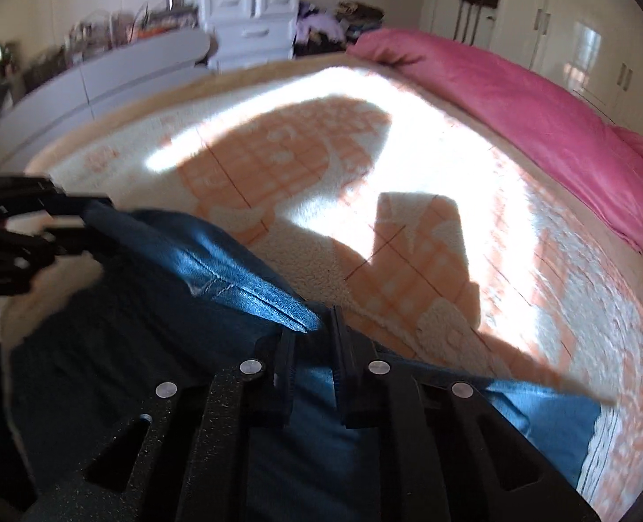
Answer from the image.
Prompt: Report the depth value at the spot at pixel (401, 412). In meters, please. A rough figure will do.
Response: 0.06

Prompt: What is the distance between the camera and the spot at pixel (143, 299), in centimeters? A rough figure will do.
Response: 15

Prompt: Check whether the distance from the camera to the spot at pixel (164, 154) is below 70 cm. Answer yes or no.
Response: Yes

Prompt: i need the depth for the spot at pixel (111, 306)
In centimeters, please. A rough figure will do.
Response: 15

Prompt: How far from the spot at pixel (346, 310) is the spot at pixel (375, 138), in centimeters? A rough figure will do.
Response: 26

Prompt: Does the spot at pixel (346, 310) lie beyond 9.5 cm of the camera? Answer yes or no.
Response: Yes

